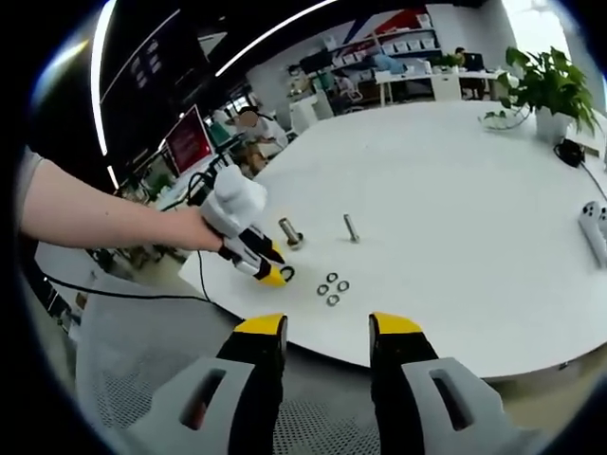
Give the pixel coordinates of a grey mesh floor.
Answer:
(142, 379)

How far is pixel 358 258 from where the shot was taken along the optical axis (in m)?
0.322

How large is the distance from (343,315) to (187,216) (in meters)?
0.256

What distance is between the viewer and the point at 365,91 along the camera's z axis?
4027 mm

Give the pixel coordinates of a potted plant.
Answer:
(541, 90)

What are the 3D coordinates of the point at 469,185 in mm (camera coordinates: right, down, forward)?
(313, -87, 326)

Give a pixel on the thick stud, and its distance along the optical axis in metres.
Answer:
(289, 232), 0.375 metres

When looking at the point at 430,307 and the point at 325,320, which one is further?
the point at 325,320

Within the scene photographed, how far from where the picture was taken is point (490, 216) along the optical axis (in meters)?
0.257

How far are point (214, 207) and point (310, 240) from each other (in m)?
0.217

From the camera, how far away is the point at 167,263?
2.302 m

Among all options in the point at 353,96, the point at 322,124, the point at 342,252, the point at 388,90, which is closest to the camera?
the point at 342,252

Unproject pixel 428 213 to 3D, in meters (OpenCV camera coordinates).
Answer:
(0.197, -0.024, 0.326)

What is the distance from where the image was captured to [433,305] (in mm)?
214

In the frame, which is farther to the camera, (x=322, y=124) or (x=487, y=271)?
(x=322, y=124)

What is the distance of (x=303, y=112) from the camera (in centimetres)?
315.9

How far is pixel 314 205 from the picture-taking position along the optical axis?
0.486 metres

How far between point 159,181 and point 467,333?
3546 millimetres

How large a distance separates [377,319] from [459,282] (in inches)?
7.94

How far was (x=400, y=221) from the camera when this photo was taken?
0.340 metres
